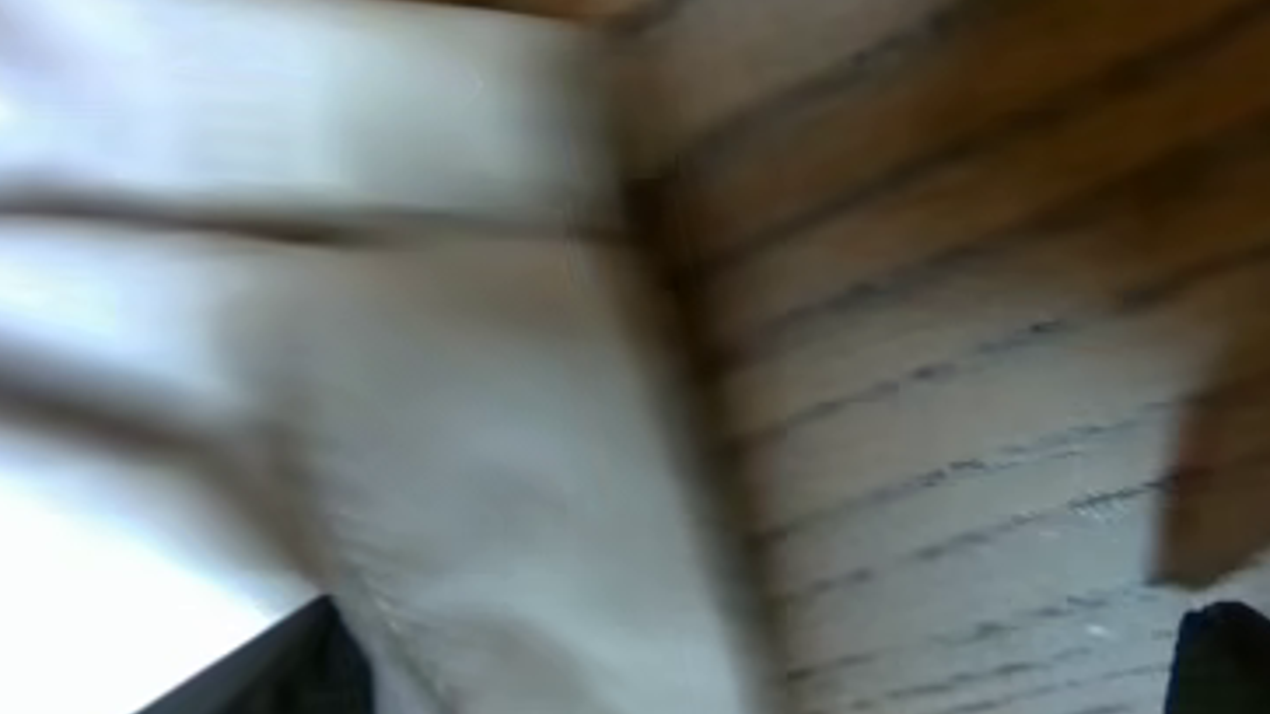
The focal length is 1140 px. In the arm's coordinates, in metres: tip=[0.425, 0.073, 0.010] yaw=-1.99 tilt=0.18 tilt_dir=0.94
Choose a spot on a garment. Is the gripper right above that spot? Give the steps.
Garment: pixel (162, 348)
Spot straight below the gripper: (809, 532)
Error right in the image ≈ -0.065 m
Error up in the image ≈ 0.016 m
Image right, in the arm's axes = (cos(yaw), sin(yaw)) = (cos(-1.99), sin(-1.99)) = (-0.407, -0.913)
Image up, in the arm's axes = (-sin(yaw), cos(yaw)) = (0.913, -0.407)
Move = error right × image right + error up × image up = -0.065 × (-0.407, -0.913) + 0.016 × (0.913, -0.407) = (0.041, 0.053) m
Target = tip + move = (0.425, 0.073) + (0.041, 0.053) = (0.466, 0.126) m
Length of the move = √(0.041² + 0.053²) = 0.067 m
Lined up (within 0.02 m)? 0.067 ≥ 0.02, so no
